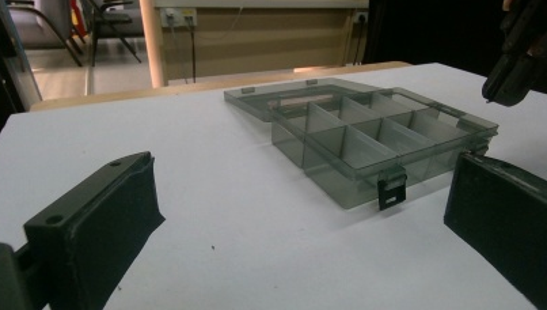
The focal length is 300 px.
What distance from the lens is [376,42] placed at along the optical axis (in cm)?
153.3

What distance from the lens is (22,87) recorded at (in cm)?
127.7

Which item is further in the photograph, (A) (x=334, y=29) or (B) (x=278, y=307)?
(A) (x=334, y=29)

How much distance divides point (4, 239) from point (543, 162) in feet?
1.669

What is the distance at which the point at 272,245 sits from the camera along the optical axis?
0.688 ft

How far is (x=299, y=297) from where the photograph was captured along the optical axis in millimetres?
177

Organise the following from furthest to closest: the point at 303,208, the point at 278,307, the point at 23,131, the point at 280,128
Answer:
the point at 23,131, the point at 280,128, the point at 303,208, the point at 278,307

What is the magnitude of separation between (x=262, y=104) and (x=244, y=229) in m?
0.245

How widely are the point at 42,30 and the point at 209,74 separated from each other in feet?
6.912

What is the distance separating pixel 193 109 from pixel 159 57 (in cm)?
133.0

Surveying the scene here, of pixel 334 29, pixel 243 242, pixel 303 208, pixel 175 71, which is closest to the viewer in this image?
pixel 243 242

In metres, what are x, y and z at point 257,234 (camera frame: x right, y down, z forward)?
(-0.012, 0.059, 0.218)

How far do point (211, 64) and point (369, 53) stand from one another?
864 millimetres

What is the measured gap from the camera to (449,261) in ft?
0.678

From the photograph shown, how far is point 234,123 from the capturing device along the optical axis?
0.370m

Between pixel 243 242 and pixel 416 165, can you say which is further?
pixel 416 165

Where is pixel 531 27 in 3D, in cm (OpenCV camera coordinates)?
(21.7, -10.7, 25.0)

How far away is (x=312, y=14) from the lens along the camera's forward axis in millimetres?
1713

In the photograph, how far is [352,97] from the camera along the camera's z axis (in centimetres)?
35.9

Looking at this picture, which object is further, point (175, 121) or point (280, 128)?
point (175, 121)

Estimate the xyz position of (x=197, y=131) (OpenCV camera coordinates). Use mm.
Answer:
(-90, -28, 349)

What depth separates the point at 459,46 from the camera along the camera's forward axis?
3.810ft

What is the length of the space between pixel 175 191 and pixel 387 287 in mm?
180
